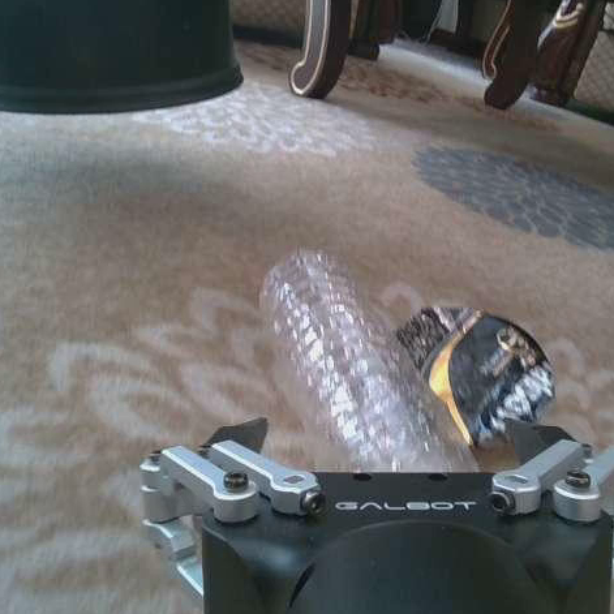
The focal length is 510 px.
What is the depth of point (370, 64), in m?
1.573
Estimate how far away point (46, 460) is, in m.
0.218
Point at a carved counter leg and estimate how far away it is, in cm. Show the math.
Position in the image: (323, 39)
Endpoints: (304, 41), (346, 50)
Span in pixels = sqrt((346 - 304)**2 + (50 - 41)**2) = 43 px
Physical span ~ 7.9 cm
Distance = focal length * physical span / span in pixels = 510 * 7.9 / 43 = 93.7 cm
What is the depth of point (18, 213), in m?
0.386
